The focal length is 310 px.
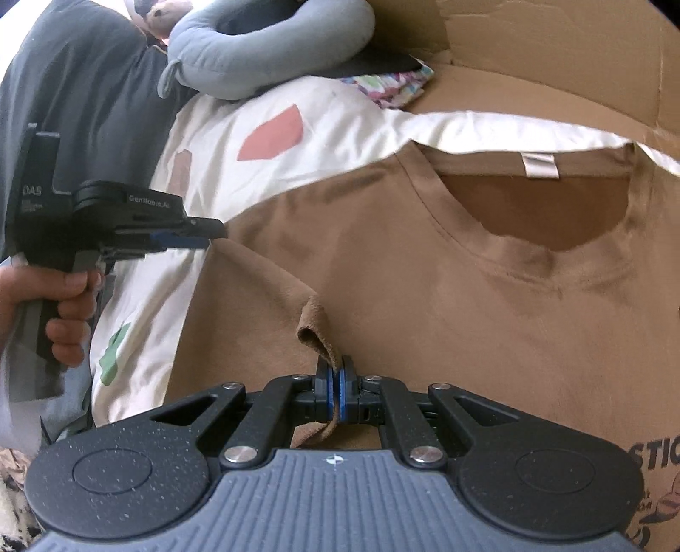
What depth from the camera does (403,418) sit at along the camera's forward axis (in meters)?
0.070

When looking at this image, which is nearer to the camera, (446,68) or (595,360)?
(595,360)

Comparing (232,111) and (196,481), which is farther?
(232,111)

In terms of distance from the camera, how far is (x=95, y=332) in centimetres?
31.8

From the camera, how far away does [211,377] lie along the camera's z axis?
187mm

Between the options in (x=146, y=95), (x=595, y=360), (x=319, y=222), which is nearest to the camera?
(x=595, y=360)

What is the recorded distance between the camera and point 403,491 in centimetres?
4.5

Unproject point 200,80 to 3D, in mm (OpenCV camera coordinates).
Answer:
(-169, -251, 303)

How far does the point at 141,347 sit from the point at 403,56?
472 mm

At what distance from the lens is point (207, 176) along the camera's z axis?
311 mm

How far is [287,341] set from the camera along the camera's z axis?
176 millimetres

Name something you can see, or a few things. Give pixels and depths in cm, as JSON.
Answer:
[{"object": "collar", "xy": [528, 260], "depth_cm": 15.2}, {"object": "brown T-shirt", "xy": [425, 297], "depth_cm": 18.0}, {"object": "dark grey blanket", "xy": [94, 107], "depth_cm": 31.0}]

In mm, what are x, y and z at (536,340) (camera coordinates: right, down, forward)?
(101, 29, 136)

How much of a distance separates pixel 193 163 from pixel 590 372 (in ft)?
1.401

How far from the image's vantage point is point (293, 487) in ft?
0.151

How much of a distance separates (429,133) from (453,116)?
0.121 feet

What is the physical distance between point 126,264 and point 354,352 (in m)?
0.388

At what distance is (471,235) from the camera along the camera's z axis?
0.183 metres
